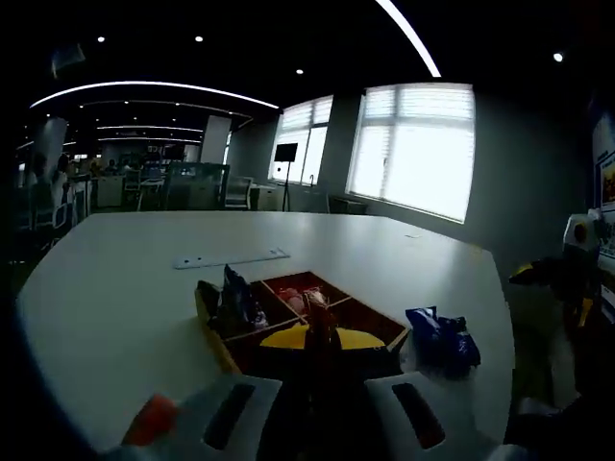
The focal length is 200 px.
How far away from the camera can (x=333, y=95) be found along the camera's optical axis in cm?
296.3

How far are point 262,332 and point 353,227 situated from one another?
960mm

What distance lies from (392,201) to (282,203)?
185.5 cm

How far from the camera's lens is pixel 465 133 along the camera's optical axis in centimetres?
165.1

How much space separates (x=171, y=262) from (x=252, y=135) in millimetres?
5630

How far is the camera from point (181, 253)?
0.400 m

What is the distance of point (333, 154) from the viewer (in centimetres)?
306.5

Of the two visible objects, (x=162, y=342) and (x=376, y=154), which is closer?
(x=162, y=342)

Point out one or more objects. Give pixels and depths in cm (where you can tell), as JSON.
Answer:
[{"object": "box", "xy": [360, 316], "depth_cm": 27.1}, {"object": "thin packet", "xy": [314, 307]}, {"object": "blue Oreo pack", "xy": [443, 340], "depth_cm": 20.5}, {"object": "white strip", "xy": [230, 259]}]

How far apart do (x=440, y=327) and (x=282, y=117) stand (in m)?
4.910

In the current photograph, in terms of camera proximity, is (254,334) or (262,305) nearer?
(254,334)

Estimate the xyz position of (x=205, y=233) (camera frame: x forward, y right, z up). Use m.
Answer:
(0.562, -0.357, -0.001)

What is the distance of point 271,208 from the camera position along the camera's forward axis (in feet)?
11.265

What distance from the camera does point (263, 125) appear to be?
456.5cm

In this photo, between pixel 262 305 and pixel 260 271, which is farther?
pixel 260 271

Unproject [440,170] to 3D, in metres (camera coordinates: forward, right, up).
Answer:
(1.960, 1.422, 0.737)

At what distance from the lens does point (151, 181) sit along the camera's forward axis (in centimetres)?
232.5

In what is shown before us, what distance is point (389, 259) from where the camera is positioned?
2.089 feet
